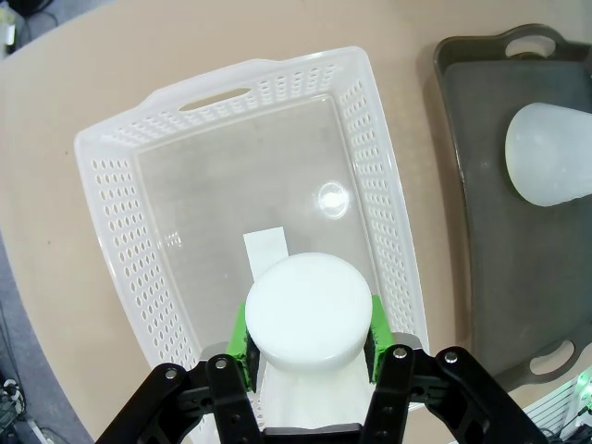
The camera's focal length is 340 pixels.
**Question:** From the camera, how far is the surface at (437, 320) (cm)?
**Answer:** 31.0 centimeters.

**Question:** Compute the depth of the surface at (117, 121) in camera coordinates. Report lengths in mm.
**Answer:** 198 millimeters.

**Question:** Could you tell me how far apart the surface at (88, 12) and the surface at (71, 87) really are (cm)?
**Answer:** 8.2 centimeters.

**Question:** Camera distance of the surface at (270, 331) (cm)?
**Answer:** 12.4 centimeters.

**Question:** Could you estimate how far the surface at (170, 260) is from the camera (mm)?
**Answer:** 289 millimeters.

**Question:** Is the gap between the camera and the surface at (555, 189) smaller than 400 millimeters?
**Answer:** Yes.

